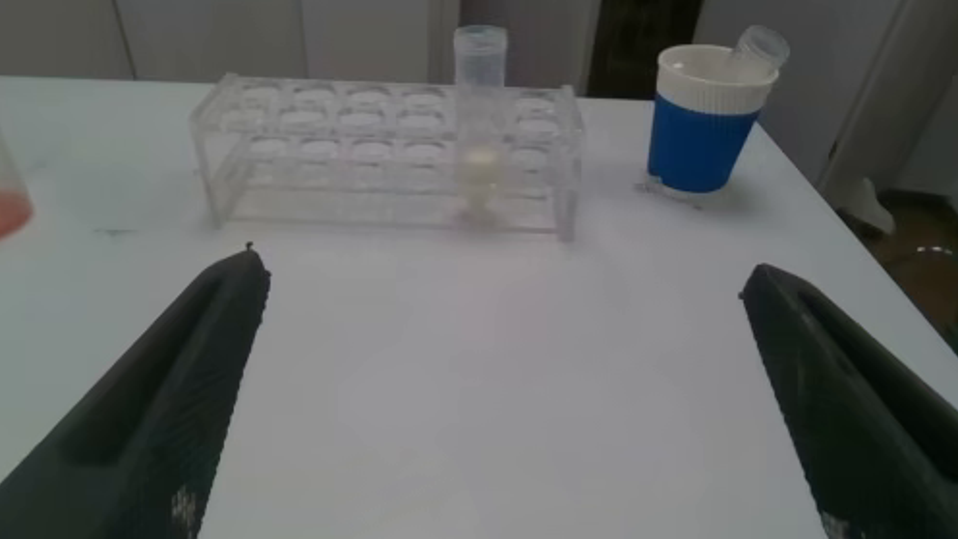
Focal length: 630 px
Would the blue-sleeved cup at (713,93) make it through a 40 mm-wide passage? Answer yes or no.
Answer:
no
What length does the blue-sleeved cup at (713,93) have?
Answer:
103 mm
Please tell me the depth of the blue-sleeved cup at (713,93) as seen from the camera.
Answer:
398 mm
